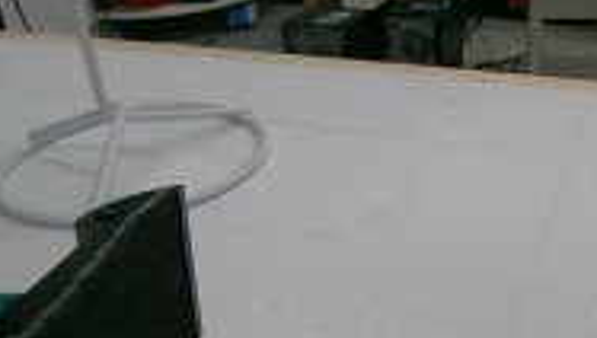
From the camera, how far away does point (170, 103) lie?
444 mm

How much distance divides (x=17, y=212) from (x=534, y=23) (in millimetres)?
1703

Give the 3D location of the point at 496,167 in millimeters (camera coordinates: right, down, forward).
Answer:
(99, -1, 337)

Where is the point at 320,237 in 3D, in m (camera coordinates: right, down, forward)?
(0.011, 0.029, 0.298)

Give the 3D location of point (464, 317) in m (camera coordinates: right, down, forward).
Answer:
(0.059, 0.053, 0.239)

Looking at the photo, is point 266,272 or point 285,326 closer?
point 285,326

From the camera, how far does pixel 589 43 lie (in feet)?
8.30

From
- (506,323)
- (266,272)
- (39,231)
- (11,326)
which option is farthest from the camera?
(39,231)

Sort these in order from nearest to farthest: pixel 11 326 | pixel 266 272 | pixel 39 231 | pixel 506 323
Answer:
pixel 11 326, pixel 506 323, pixel 266 272, pixel 39 231

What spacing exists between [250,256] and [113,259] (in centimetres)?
20.9

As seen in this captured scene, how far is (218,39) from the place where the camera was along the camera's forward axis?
292.5cm

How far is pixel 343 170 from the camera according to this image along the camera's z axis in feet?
1.16

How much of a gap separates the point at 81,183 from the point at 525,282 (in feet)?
0.75

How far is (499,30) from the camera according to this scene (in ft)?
8.96

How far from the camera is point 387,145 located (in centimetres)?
37.3

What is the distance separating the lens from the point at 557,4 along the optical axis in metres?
1.83

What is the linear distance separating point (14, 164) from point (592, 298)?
302 mm

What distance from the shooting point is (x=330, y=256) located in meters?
0.28

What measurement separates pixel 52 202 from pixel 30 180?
1.37 inches

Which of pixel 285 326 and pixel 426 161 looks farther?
pixel 426 161

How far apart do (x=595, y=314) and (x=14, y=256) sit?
23.7 cm

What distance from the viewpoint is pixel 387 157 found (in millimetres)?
360

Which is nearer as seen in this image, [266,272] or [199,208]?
[266,272]
